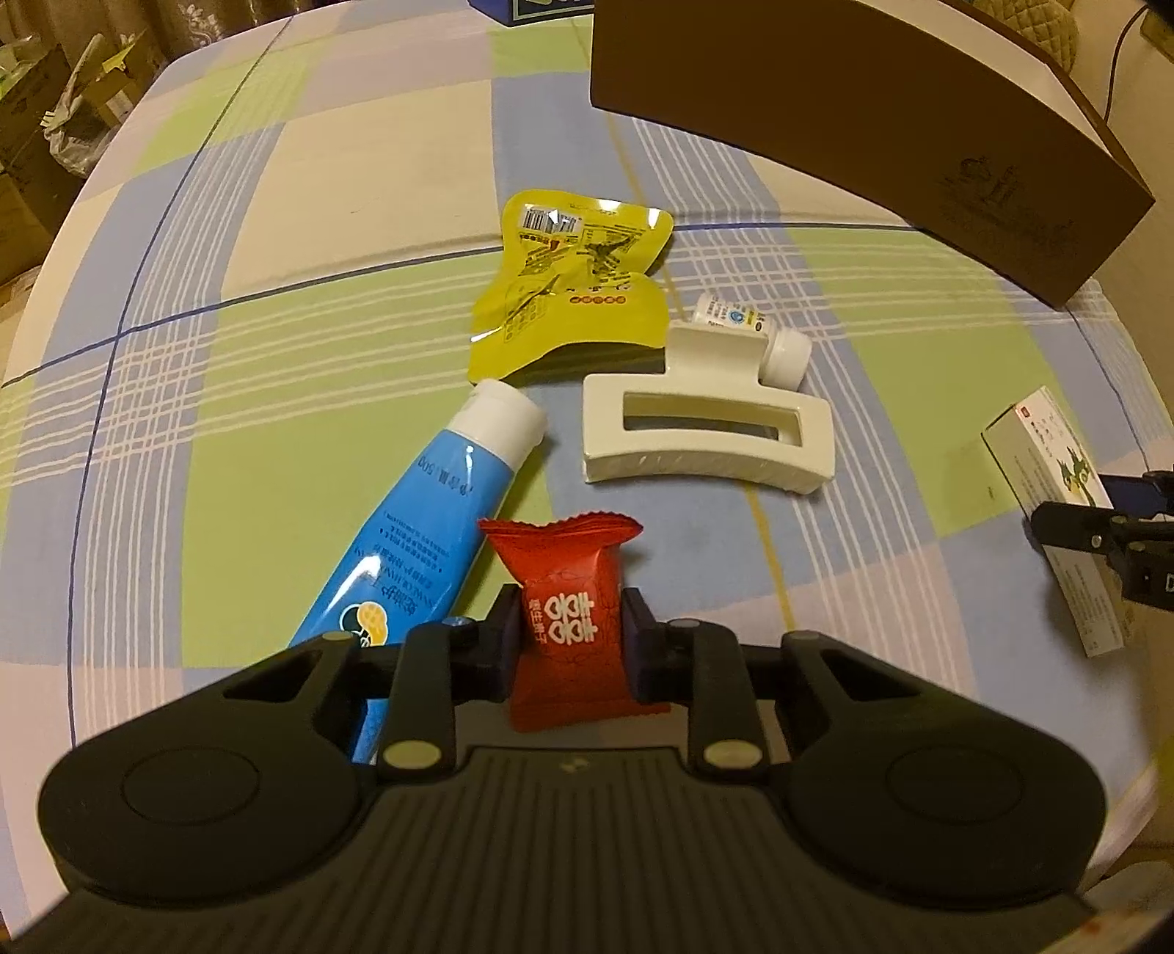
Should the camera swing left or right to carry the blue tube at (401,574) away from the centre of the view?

Right.

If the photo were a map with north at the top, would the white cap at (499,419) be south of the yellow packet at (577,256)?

Yes.

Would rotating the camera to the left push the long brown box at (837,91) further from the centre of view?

Yes.

